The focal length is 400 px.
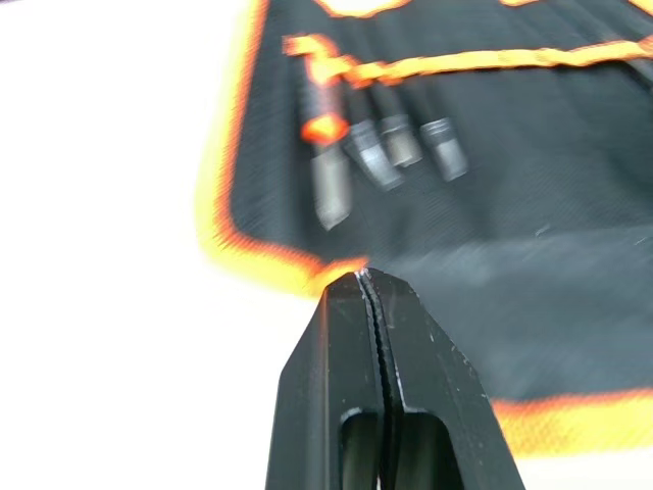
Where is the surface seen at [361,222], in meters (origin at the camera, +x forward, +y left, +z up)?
(0.129, -0.011, 0.007)

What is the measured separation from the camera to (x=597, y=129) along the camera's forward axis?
5.98 inches

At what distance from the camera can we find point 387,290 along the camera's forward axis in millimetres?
81

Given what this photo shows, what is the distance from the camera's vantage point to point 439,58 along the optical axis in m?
0.18

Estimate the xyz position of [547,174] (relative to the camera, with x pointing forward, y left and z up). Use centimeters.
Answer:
(14.0, -7.8, 2.5)

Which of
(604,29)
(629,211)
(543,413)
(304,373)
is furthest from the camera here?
(604,29)

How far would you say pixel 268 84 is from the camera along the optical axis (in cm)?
15.5

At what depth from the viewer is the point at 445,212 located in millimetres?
131

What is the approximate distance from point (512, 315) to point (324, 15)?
0.534 feet

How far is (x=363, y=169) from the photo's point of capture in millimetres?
142

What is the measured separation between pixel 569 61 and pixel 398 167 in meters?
0.10

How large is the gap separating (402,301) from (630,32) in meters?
0.20

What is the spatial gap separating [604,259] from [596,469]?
2.31 inches

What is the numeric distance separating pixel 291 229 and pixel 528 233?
73 mm

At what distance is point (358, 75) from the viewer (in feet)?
0.55

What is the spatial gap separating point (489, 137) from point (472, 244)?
0.175 ft

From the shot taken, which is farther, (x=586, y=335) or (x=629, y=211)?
(x=629, y=211)

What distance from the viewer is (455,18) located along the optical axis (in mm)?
197

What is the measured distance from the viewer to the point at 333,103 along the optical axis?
0.15 meters

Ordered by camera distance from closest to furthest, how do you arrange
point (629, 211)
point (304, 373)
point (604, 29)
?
point (304, 373)
point (629, 211)
point (604, 29)

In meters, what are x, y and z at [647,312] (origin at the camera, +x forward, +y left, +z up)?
(0.103, -0.084, -0.018)

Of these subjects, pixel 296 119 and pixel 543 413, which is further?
pixel 296 119

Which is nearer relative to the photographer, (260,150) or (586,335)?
(586,335)
